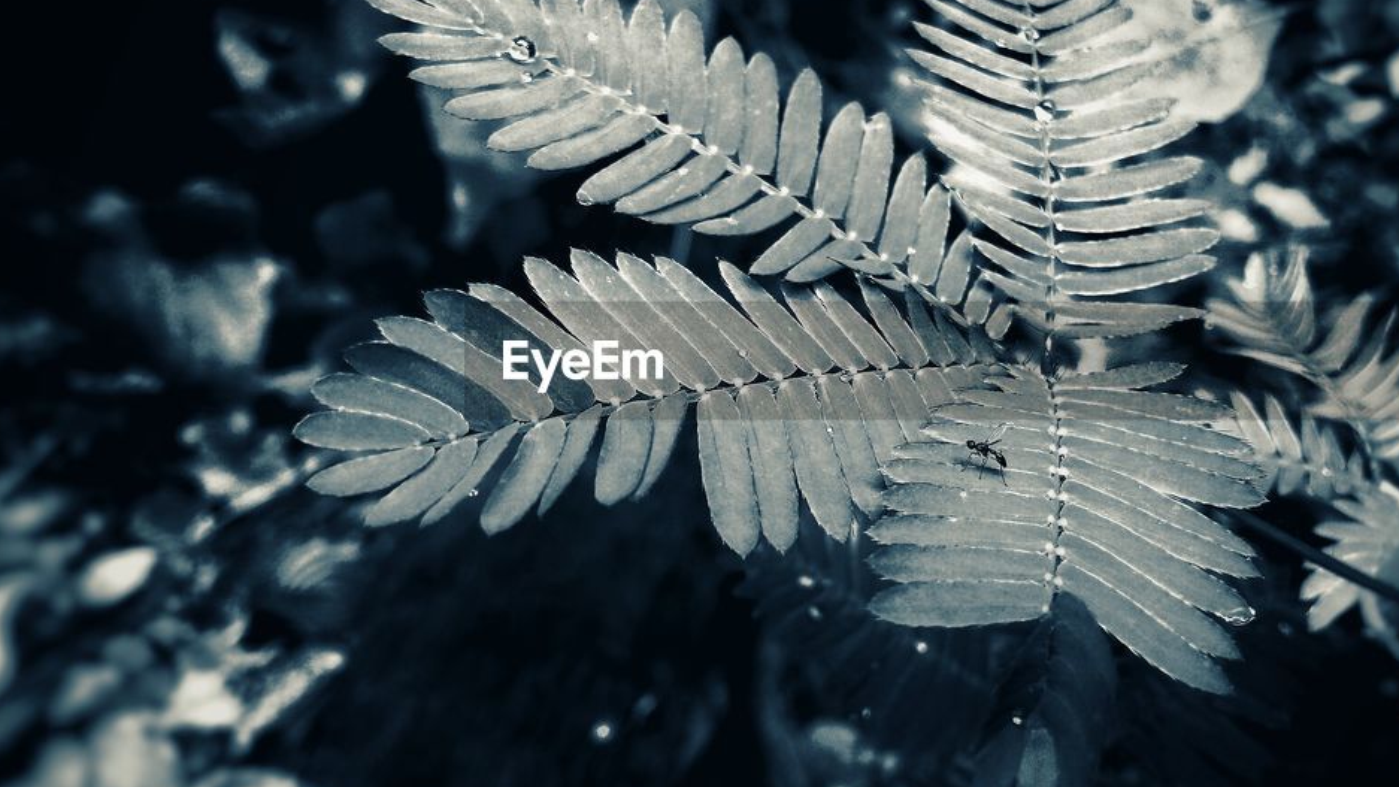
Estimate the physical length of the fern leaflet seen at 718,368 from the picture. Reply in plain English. Maybe 2.2 inches.
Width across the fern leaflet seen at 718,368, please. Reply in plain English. 0.7 inches, roughly.
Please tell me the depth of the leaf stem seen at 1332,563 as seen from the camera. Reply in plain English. The depth is 3.8 inches.
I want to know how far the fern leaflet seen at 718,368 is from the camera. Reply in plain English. Close to 3.5 inches.
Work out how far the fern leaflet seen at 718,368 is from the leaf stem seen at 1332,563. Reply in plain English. Just about 2.3 inches.
